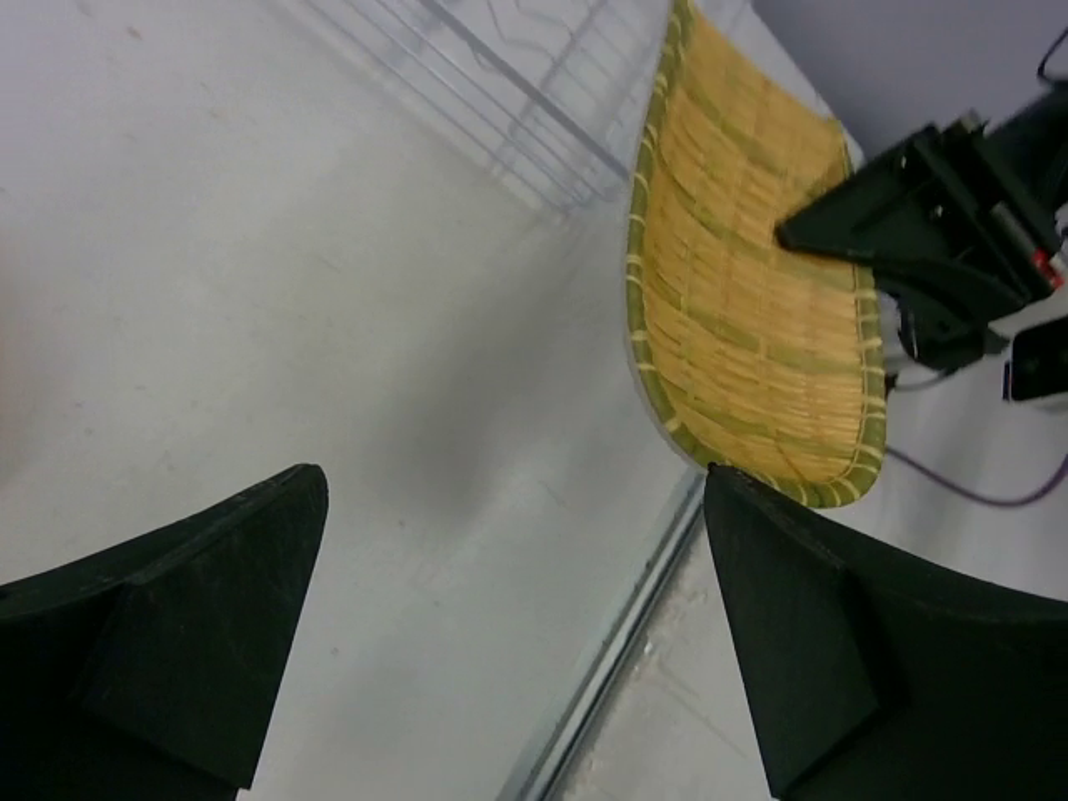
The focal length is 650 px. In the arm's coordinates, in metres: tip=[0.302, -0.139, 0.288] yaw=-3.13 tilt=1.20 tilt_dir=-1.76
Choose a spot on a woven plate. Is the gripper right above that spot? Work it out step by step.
Woven plate: at (755, 337)
Spot straight below the gripper: (315, 545)
Gap right in the picture ~ 0.146 m
Gap up in the picture ~ 0.082 m
Picture right, in the arm's axes = (cos(yaw), sin(yaw)) = (cos(-3.13), sin(-3.13)) = (-1.000, -0.012)
Picture up, in the arm's axes = (-sin(yaw), cos(yaw)) = (0.012, -1.000)
Move = gap right * picture right + gap up * picture up = 0.146 * (-1.000, -0.012) + 0.082 * (0.012, -1.000) = (-0.145, -0.084) m
Goal = tip + move = (0.302, -0.139) + (-0.145, -0.084) = (0.157, -0.223) m
Length of the move = sqrt((-0.145)**2 + (-0.084)**2) = 0.168 m
Lined up (within 0.02 m)? 0.168 >= 0.02, so no
